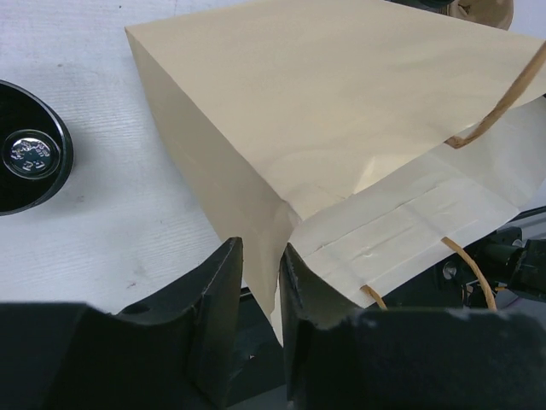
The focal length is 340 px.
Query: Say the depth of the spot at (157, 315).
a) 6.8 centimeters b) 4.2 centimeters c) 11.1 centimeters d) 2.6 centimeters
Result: a
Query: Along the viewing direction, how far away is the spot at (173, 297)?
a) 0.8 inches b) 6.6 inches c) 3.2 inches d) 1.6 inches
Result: c
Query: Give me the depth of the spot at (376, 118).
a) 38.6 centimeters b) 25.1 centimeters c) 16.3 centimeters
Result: c
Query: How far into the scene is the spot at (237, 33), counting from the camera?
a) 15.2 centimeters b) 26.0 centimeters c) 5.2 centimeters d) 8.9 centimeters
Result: b
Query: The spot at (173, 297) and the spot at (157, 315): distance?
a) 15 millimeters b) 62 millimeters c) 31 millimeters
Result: a
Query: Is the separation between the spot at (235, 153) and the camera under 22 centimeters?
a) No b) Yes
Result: b
